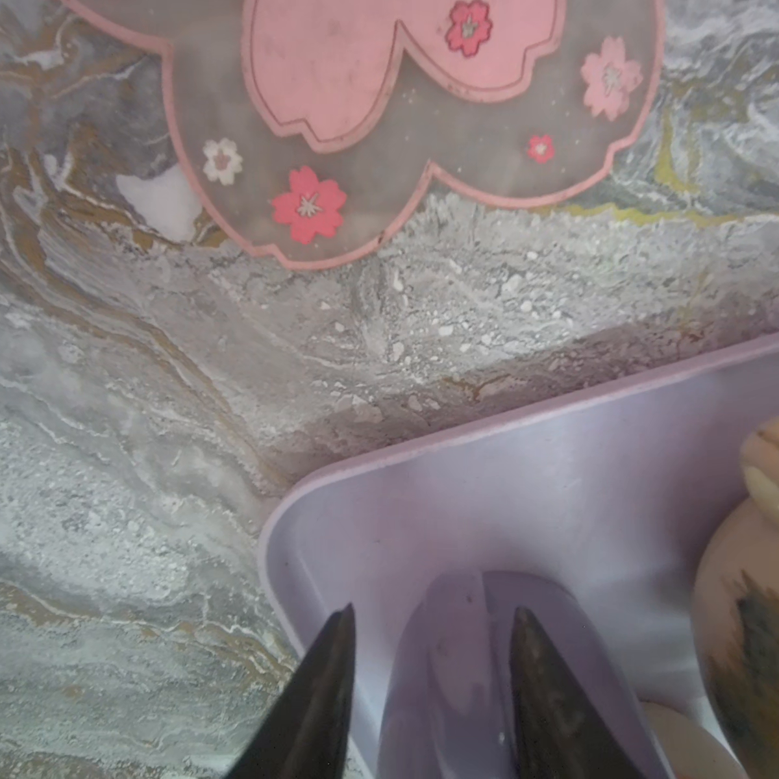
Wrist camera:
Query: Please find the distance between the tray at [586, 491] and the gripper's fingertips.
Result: My estimate: 7.7 cm.
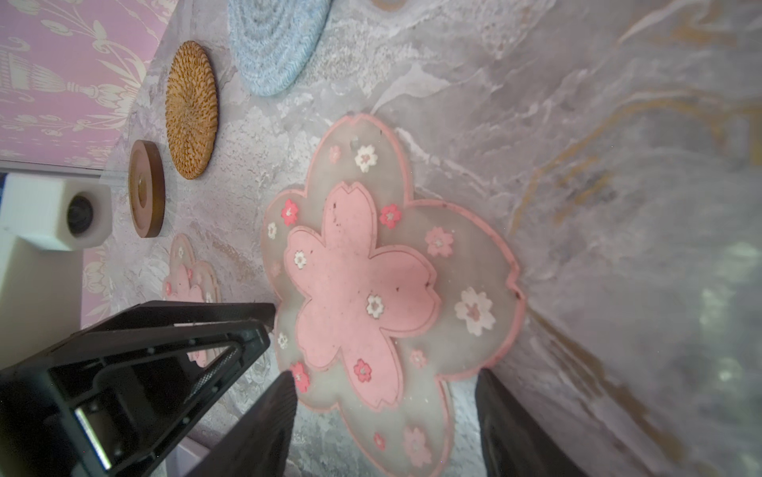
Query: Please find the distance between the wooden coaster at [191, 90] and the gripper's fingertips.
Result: My estimate: 26.7 cm.
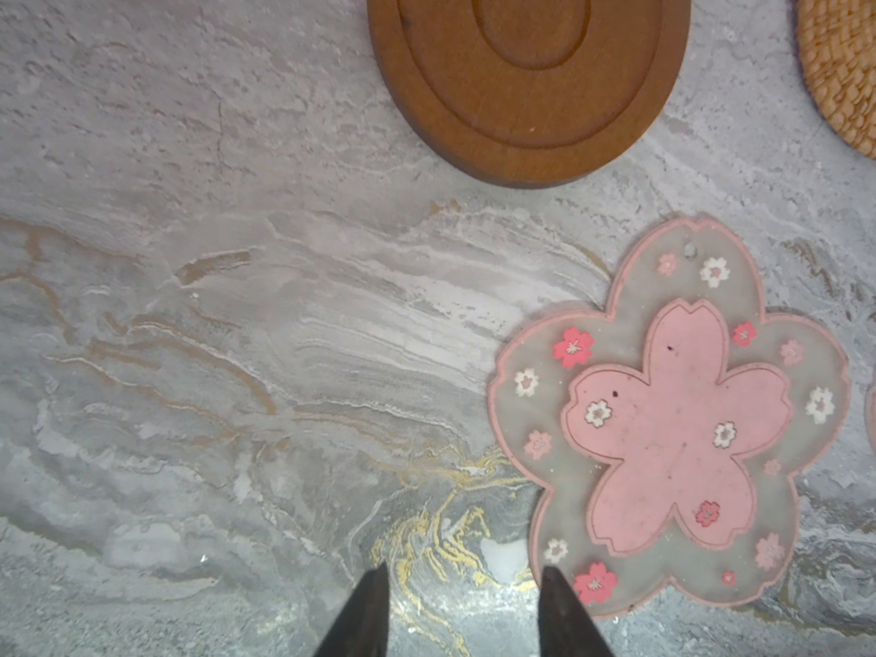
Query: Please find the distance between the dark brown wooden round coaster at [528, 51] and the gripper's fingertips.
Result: My estimate: 15.2 cm.
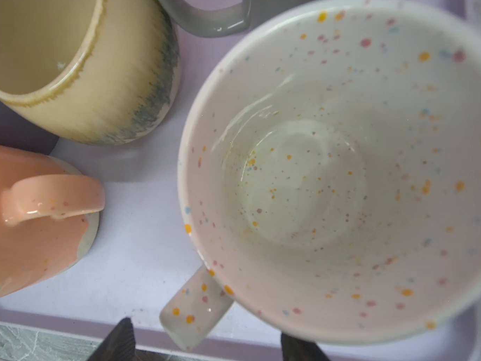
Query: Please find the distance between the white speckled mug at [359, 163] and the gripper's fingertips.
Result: My estimate: 11.0 cm.
